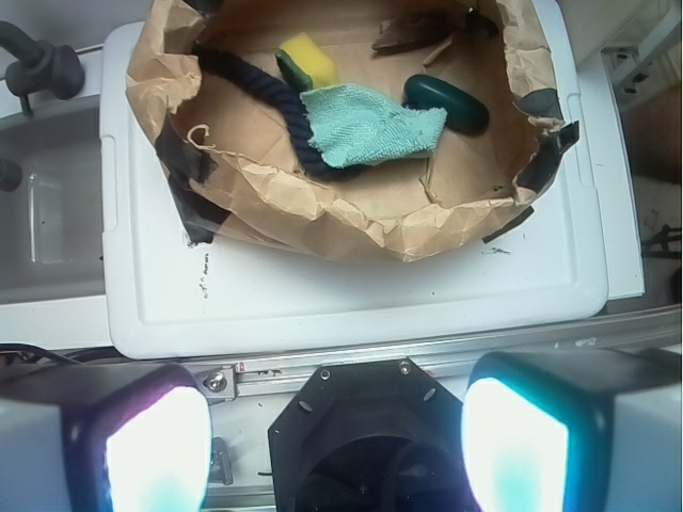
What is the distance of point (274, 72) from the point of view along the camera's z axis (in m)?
0.284

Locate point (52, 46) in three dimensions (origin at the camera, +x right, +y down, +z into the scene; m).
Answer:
(-0.237, -0.188, 0.276)

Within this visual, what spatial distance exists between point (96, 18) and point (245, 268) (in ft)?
0.853

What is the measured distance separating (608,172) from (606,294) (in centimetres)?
10.5

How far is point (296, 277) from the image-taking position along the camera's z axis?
28.1 cm

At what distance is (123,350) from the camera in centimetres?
27.9

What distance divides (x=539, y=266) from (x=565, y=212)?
0.165 ft

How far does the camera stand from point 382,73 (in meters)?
0.291

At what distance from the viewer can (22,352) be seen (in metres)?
0.282

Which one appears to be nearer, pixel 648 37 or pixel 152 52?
pixel 152 52

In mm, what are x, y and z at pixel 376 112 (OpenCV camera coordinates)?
(39, -112, 262)

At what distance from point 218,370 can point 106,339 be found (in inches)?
3.97

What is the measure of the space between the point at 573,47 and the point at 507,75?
161 millimetres

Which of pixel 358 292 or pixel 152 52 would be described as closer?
pixel 152 52

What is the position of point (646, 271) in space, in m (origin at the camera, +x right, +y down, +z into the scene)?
(0.275, 0.009, 0.277)

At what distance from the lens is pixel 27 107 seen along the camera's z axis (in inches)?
11.73

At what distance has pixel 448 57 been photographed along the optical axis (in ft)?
0.934

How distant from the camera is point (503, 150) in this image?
10.66 inches

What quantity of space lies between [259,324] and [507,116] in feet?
0.834

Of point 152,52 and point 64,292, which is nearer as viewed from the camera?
point 152,52

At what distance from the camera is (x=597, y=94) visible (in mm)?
288
